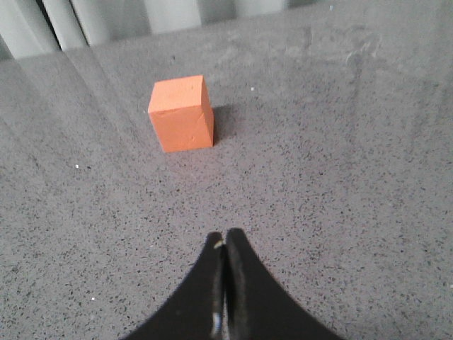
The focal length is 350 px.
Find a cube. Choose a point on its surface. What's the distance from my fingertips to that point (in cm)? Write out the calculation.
Where the fingertips would meet: at (231, 256), depth ≈ 11.7 cm
Cube: at (180, 110), depth ≈ 35.1 cm
Ahead = object depth - fingertip depth = 35.1 - 11.7 = 23.4 cm
Right of the fingertips ≈ -5.0 cm
Down from the fingertips ≈ -8.5 cm
Straight-line distance = √(ahead² + right² + down²) = √(23.4² + (-5.0)² + (-8.5)²) = 25.4 cm
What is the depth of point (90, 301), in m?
0.289
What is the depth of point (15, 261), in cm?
33.5
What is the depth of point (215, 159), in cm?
37.9
